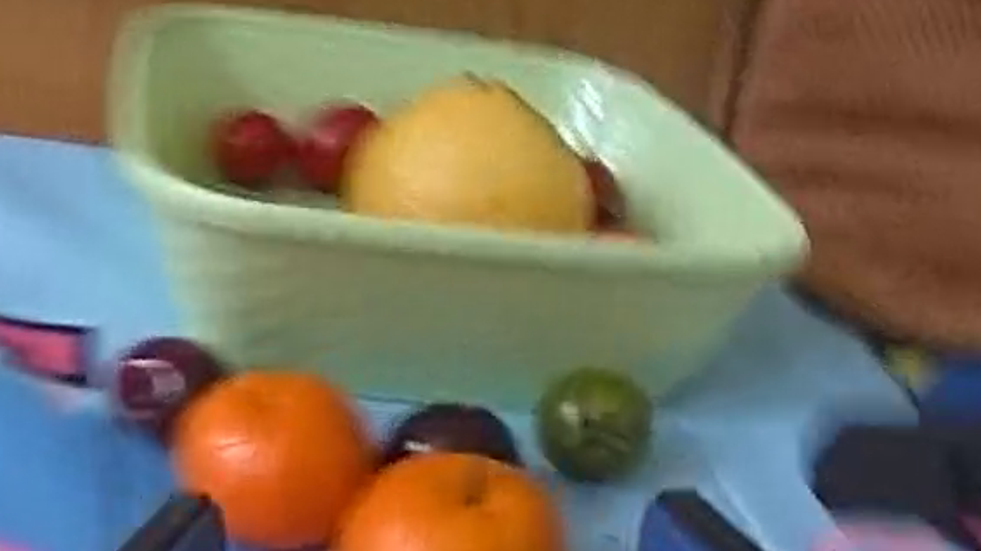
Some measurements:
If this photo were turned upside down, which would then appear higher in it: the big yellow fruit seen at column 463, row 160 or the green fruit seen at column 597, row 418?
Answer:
The green fruit.
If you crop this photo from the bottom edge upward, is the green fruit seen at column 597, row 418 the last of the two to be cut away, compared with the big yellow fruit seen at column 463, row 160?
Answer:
No.
